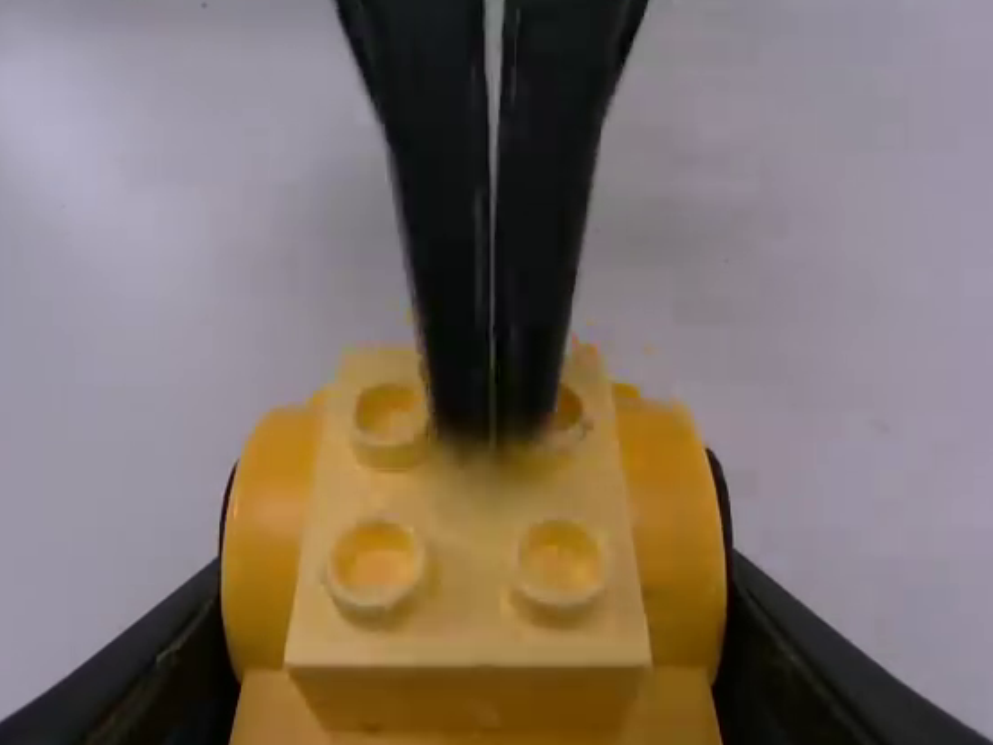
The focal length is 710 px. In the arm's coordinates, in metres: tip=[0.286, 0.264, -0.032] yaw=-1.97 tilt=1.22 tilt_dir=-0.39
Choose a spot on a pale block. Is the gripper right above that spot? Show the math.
Pale block: at (468, 598)
Spot straight below the gripper: (478, 592)
Offset right in the image: about 0.000 m
Offset up in the image: about -0.014 m
Image right, in the arm's axes = (cos(yaw), sin(yaw)) = (cos(-1.97), sin(-1.97)) = (-0.389, -0.921)
Image up, in the arm's axes = (-sin(yaw), cos(yaw)) = (0.921, -0.389)
Move = offset right * image right + offset up * image up = 0.000 * (-0.389, -0.921) + (-0.014) * (0.921, -0.389) = (-0.013, 0.005) m
New position = tip + move = (0.286, 0.264) + (-0.013, 0.005) = (0.273, 0.269) m
Length of the move = sqrt((-0.013)^2 + 0.005^2) = 0.014 m
Lined up (within 0.02 m)? 0.014 < 0.02, so yes
